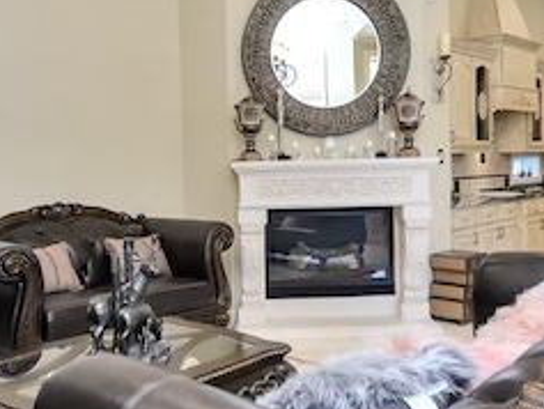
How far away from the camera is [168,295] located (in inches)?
146

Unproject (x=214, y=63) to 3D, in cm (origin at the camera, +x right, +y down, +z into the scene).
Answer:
(-44, -106, 477)

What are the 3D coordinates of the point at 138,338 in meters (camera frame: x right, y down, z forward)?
(-0.49, 0.49, 2.34)

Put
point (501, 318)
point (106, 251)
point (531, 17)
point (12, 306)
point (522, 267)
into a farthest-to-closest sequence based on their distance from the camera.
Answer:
point (531, 17)
point (106, 251)
point (12, 306)
point (522, 267)
point (501, 318)

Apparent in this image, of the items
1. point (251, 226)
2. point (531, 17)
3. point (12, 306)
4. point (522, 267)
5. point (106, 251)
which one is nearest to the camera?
point (522, 267)

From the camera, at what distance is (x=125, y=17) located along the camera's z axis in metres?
4.60

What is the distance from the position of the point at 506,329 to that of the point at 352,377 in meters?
0.82

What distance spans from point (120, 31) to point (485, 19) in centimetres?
379

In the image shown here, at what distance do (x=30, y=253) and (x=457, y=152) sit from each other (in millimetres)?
4246

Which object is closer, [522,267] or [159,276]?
[522,267]

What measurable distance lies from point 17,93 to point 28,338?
5.47 feet

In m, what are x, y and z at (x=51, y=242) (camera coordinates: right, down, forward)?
(-1.37, 0.23, 3.91)

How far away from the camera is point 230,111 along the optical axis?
4.74m

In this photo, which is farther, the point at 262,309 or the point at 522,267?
the point at 262,309

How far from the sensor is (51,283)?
11.8ft

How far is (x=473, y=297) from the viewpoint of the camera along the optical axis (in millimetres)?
2894

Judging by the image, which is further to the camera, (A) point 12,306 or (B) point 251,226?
(B) point 251,226

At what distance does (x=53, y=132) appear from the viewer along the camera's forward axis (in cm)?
420

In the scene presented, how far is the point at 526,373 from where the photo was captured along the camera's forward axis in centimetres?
118

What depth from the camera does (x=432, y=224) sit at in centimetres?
507

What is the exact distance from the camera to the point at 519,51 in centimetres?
658

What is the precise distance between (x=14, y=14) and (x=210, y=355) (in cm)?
270

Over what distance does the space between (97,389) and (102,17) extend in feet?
12.5
